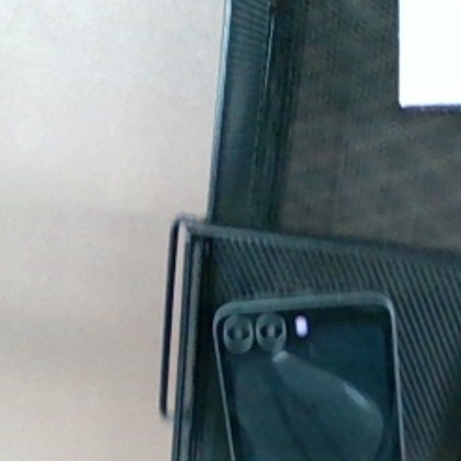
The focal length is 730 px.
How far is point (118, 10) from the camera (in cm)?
39.5
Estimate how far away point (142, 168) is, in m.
0.42
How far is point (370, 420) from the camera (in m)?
0.30
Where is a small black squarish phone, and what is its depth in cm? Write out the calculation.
Pixel: (310, 377)
Edge pixels: (225, 399), (398, 388)
Apparent span = √((398 − 225)² + (399 − 388)²) = 173 px
True span ≈ 7.4 cm
Depth = focal length × true span ÷ apparent span = 730 × 7.4 ÷ 173 = 31.2 cm
